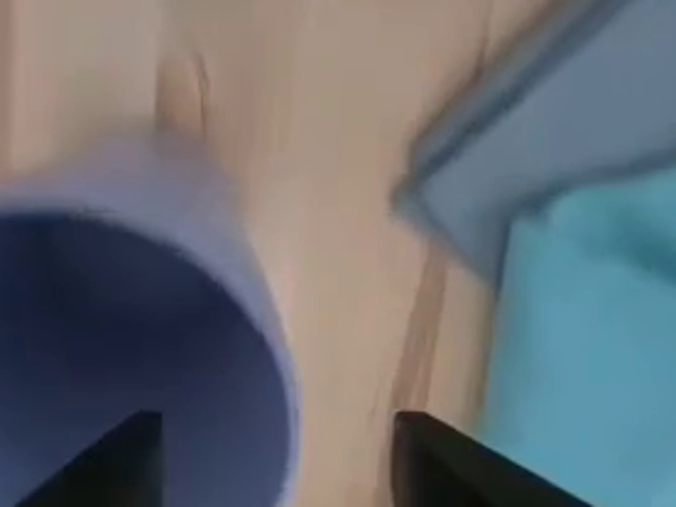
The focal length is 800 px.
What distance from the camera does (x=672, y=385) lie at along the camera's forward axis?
0.803 ft

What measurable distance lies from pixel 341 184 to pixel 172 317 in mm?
66

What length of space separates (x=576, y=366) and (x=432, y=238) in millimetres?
56

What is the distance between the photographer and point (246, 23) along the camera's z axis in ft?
0.739

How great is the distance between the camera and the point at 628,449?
254 millimetres

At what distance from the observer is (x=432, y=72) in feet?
0.775

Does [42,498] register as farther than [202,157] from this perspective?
No

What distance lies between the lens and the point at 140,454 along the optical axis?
87mm

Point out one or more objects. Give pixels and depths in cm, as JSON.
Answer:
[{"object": "lavender cup", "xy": [55, 393], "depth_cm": 19.6}]

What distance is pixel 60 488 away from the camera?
76 mm

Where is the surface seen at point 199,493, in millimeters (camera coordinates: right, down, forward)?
(-27, 47, 150)

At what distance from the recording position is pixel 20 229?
0.228m

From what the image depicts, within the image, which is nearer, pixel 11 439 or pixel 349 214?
pixel 11 439

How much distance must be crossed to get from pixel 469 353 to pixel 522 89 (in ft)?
0.277

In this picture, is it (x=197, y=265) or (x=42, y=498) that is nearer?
(x=42, y=498)

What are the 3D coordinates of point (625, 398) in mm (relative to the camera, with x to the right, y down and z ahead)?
(83, 43, 247)

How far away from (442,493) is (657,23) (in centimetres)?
17.9

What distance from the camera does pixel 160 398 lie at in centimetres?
21.1
